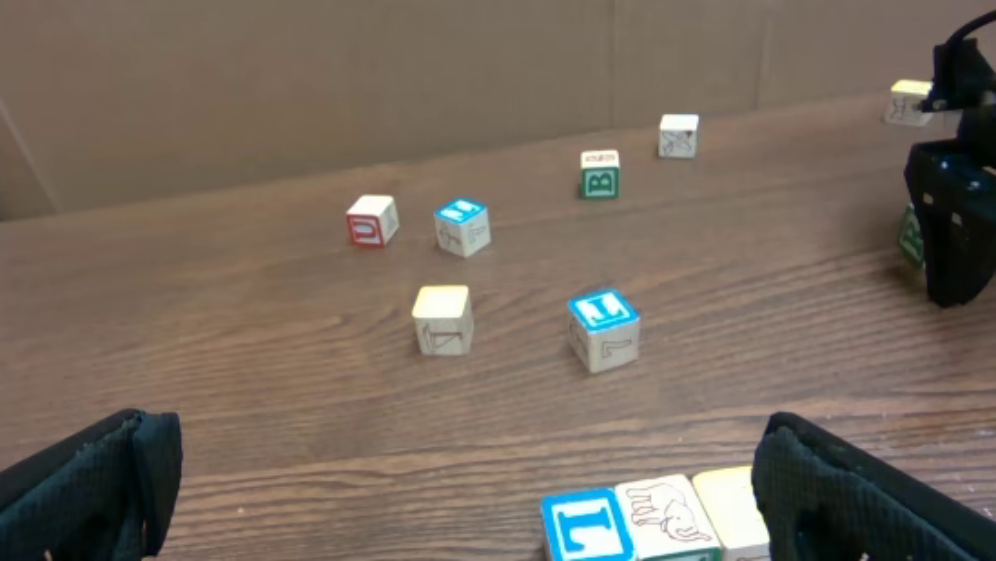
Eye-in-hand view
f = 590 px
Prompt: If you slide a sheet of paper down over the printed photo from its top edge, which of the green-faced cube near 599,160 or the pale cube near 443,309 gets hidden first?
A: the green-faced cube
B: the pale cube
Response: A: the green-faced cube

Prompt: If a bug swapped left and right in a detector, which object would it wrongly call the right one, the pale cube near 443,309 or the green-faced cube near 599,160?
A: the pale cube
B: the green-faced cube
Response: A: the pale cube

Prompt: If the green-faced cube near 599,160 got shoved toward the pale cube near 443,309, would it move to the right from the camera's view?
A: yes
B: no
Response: B: no

